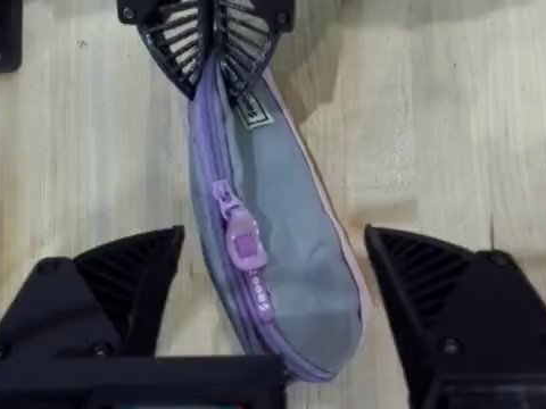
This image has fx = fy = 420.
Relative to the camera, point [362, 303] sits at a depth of 0.265 metres.
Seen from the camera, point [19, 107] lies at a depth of 0.375 metres.
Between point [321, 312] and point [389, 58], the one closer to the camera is point [321, 312].
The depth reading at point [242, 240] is 0.206 metres.
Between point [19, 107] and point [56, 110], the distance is 0.041 metres.
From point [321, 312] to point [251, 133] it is 0.112 metres.
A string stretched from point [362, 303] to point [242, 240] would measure 0.103 metres.
